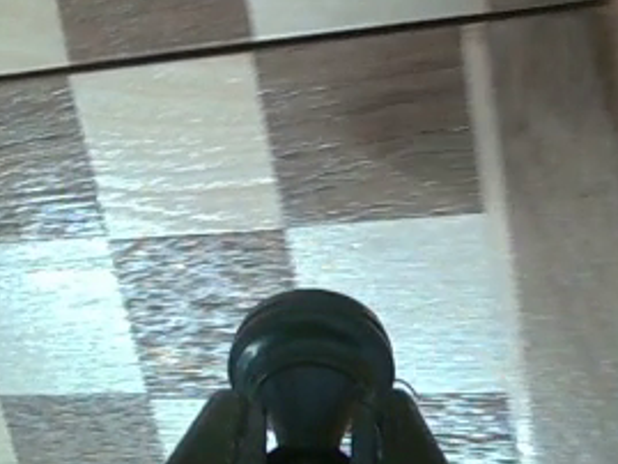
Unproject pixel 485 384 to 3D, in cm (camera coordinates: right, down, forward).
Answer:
(2.7, 2.3, 14.3)

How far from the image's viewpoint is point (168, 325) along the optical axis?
15.3 cm

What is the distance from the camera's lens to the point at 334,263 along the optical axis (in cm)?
14.1

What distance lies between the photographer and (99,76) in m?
0.138

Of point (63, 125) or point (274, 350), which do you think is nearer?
point (274, 350)

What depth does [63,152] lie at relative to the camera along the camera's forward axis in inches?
5.72

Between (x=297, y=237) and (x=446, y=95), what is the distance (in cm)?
3.3

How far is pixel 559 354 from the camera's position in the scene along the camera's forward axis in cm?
13.8

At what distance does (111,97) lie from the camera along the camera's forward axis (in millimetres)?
139

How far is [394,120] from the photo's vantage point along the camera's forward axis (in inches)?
5.11

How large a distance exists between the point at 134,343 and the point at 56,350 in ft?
0.051

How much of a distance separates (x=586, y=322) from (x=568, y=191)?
0.068 feet

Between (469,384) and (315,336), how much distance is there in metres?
0.047

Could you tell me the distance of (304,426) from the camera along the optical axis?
0.322 ft

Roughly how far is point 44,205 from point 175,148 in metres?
0.027

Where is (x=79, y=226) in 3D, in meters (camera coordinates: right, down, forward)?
(-0.038, -0.001, 0.150)

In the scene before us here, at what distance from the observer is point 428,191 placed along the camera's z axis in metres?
0.133

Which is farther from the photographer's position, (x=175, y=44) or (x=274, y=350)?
(x=175, y=44)

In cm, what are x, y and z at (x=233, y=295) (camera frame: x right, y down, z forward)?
(-1.2, 1.0, 14.8)

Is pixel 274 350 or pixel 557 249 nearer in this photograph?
pixel 274 350

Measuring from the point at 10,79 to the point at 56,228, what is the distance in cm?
2.6
